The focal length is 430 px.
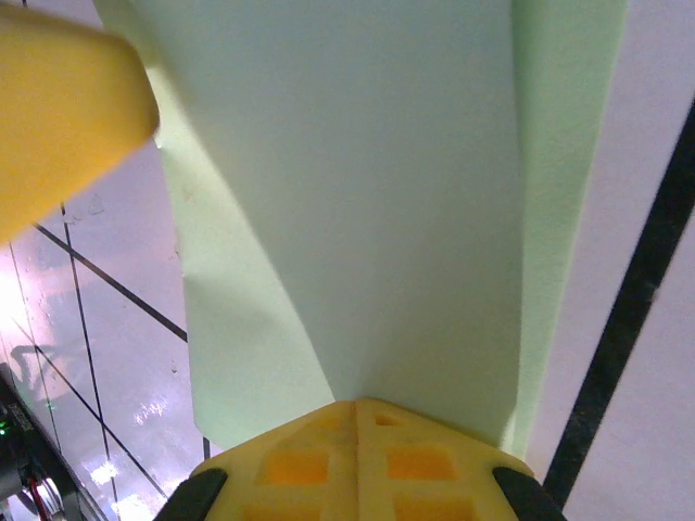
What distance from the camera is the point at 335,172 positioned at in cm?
8.0

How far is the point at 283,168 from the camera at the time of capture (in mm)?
89

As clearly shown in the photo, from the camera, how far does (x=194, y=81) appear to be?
0.323ft

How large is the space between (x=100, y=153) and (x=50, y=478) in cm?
37.7

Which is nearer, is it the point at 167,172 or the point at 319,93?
the point at 319,93

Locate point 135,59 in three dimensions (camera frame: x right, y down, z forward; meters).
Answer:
(-0.034, -0.033, 0.068)

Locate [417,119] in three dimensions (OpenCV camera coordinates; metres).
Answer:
(0.011, -0.023, 0.067)

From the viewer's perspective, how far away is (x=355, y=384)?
93 mm

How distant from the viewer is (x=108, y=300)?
0.576ft

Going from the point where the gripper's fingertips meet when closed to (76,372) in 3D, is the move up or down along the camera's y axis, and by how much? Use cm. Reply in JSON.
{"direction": "down", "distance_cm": 2.5}

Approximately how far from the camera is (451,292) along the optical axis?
0.072 meters

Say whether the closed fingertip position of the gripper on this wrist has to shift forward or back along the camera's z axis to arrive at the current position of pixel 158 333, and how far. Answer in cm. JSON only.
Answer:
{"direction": "forward", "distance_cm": 5.9}

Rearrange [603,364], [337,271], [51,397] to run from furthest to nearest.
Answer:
[51,397]
[337,271]
[603,364]

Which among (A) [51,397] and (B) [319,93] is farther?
(A) [51,397]

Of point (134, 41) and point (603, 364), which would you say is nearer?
point (603, 364)

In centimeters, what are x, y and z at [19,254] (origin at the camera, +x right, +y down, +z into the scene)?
(-19.2, -0.6, 24.8)

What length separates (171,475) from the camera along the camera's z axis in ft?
0.599

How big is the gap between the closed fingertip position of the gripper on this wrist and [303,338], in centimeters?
2.2

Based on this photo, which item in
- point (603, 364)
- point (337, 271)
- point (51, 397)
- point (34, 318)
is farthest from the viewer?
point (51, 397)

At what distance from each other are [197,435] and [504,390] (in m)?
0.123

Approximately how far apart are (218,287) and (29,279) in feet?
0.657

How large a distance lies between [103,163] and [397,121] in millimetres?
48

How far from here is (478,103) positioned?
60 mm

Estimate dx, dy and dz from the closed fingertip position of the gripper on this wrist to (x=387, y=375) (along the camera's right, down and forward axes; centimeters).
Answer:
(0.6, -1.2, -0.7)

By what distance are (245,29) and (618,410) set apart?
9.1 centimetres

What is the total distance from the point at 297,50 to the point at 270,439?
69mm

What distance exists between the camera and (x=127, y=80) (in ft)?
0.219
